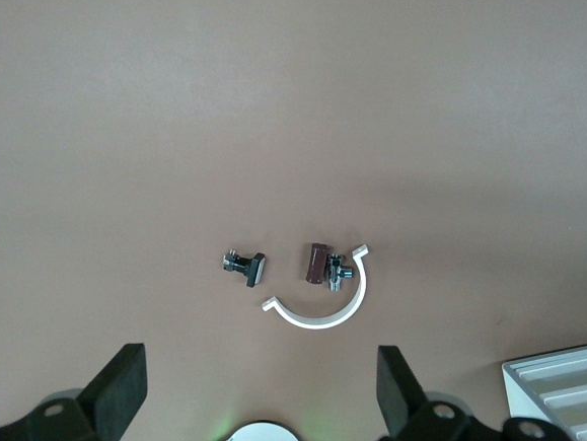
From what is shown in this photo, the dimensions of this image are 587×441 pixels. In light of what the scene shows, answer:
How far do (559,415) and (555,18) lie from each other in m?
0.567

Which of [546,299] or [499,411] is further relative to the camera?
[499,411]

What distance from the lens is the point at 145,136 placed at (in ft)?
1.996

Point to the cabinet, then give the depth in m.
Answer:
(563, 382), 0.640 m

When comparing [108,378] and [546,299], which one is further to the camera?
[546,299]

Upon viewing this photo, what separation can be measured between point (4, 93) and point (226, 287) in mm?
463

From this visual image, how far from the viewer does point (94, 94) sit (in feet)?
1.951

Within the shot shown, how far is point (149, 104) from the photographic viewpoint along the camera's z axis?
59.7 centimetres

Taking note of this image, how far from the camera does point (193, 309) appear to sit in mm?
677

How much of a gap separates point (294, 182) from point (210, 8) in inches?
11.13

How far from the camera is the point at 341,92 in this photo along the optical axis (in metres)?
0.588

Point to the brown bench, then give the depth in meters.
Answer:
(317, 264), 0.627 meters

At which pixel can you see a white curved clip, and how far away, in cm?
[338, 320], 65.3 cm

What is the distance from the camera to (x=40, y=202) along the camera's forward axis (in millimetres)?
637

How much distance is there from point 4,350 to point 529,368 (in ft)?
3.045

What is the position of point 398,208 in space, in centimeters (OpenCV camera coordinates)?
(16.7, -1.9, 62.8)

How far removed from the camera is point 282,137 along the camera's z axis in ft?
1.985

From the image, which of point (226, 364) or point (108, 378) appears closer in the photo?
point (108, 378)

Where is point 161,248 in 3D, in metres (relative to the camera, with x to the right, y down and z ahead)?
(-0.220, 0.047, 0.652)

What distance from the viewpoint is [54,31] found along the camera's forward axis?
0.574m
